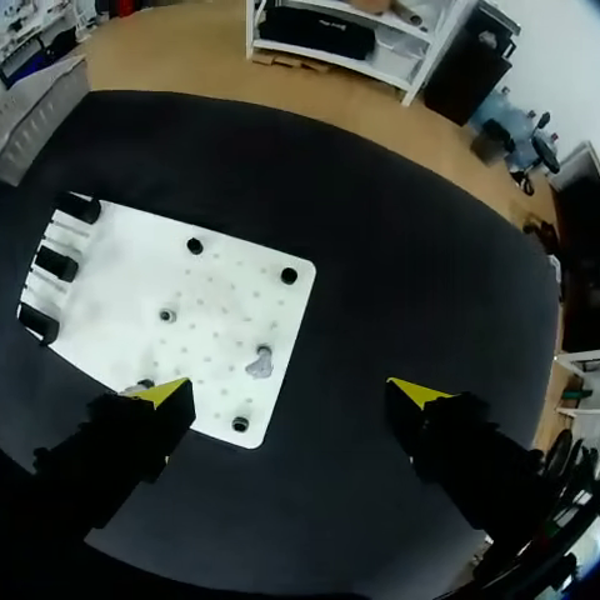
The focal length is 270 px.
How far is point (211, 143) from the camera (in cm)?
24.1
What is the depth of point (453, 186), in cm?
26.9
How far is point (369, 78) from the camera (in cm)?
137.7
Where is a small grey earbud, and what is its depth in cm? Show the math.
Position in the image: (259, 365)
Edge pixels: (254, 378), (271, 351)
Apparent size = sqrt((271 - 254)^2 + (378 - 351)^2) = 32 px
Actual size ≈ 2.1 cm
Depth = focal length * actual size / apparent size = 270 * 2.1 / 32 = 17.7 cm
